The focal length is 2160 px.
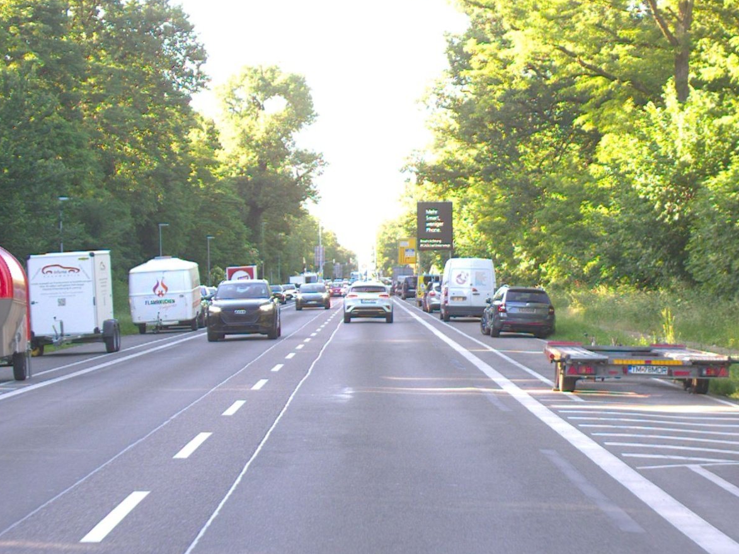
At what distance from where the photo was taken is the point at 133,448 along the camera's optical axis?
1989 cm

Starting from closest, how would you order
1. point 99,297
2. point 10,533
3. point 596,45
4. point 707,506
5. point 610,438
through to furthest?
point 10,533
point 707,506
point 610,438
point 99,297
point 596,45

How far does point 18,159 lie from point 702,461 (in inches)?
2160

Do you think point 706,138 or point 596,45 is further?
point 596,45

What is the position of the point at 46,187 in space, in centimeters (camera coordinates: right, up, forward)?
(-1118, 306, 7490)

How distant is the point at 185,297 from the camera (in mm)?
72317

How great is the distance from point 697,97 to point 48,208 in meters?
22.6

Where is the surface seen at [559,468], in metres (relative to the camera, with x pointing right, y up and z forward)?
(1.57, -1.57, 17.77)

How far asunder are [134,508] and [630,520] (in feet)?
10.8

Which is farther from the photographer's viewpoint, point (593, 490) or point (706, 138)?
point (706, 138)

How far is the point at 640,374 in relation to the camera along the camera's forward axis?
28.1 meters

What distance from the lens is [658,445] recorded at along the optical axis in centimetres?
2033

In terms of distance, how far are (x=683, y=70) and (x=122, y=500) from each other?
61.8 meters

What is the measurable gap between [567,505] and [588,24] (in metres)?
62.3

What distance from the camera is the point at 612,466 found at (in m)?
18.1

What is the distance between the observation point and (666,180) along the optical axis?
64896 mm

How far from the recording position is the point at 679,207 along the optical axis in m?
65.7

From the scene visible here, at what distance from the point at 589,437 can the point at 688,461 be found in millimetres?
2705

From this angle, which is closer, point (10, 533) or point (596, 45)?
point (10, 533)

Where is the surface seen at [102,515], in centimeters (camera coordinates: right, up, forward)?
(-174, -155, 1405)

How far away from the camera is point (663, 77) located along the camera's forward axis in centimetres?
7340

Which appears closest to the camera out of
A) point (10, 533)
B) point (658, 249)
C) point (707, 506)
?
point (10, 533)

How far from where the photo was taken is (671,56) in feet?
243
